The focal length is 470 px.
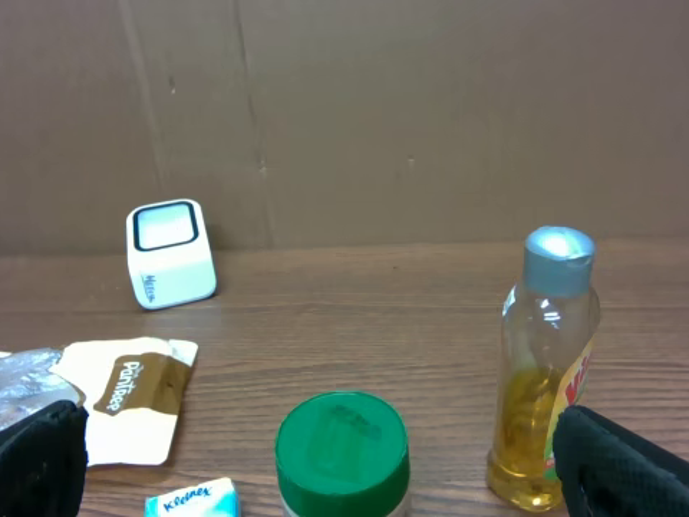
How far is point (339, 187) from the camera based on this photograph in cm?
60.5

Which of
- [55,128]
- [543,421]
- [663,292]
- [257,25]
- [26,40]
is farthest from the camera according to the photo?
[55,128]

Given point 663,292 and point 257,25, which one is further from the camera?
point 257,25

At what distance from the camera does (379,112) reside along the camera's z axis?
558 mm

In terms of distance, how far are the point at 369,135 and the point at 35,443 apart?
0.53m

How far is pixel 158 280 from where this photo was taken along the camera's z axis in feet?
1.66

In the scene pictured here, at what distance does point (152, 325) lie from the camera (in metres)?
0.49

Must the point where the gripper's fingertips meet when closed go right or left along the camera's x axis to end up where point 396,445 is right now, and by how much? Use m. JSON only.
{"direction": "right", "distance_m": 0.027}

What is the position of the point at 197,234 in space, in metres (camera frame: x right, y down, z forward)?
(-0.170, -0.027, 0.532)

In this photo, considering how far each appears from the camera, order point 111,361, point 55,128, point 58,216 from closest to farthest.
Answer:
point 111,361
point 55,128
point 58,216

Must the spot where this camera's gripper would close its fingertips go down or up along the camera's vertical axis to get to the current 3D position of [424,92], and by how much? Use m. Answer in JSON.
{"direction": "up", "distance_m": 0.227}

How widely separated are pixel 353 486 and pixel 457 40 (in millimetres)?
476

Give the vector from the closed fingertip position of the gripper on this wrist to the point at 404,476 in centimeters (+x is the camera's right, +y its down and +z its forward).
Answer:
(3.0, 6.7, 12.2)

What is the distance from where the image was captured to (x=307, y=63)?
1.781 ft

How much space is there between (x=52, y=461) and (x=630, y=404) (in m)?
0.38

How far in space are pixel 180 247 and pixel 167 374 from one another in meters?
0.18

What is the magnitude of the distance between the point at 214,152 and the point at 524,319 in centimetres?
48.1

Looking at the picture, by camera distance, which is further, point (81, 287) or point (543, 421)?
point (81, 287)

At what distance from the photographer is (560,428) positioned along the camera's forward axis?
95 millimetres

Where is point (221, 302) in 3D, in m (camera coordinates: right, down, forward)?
(-0.140, 0.050, 0.528)

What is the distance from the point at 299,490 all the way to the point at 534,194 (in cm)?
48.7

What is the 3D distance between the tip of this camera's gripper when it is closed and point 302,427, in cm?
15.0

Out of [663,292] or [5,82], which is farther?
[5,82]

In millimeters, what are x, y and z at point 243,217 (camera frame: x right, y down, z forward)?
(-140, -57, 641)

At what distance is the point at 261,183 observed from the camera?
0.61m

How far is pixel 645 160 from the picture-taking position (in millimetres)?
548

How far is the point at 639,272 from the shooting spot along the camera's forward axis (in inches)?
20.52
